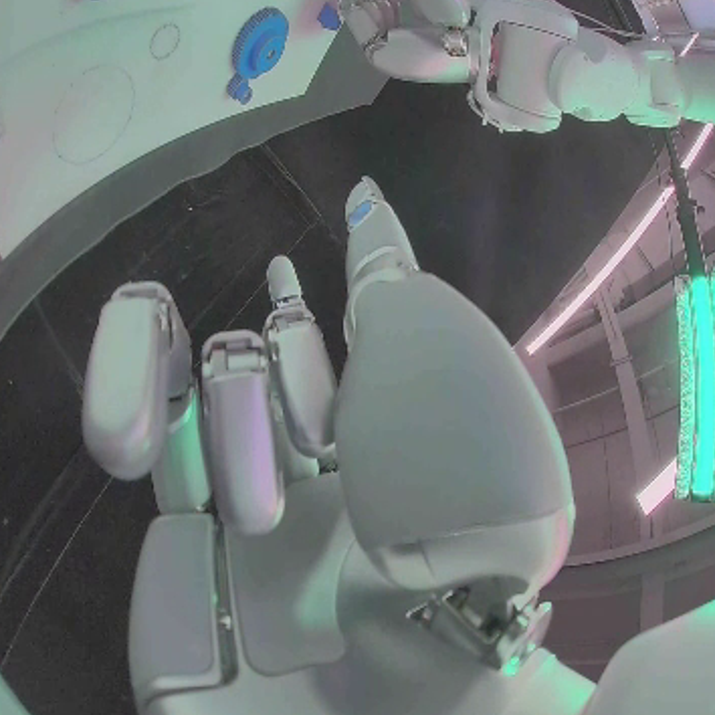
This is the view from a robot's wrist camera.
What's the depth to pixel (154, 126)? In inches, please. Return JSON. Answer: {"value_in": 6.1}
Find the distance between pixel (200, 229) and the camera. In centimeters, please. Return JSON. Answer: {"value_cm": 65.0}
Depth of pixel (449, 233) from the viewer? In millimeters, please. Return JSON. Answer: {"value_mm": 1026}
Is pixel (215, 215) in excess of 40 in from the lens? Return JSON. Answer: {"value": false}
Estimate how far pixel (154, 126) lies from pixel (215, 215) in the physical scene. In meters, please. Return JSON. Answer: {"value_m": 0.596}
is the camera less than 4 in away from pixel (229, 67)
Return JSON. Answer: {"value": false}
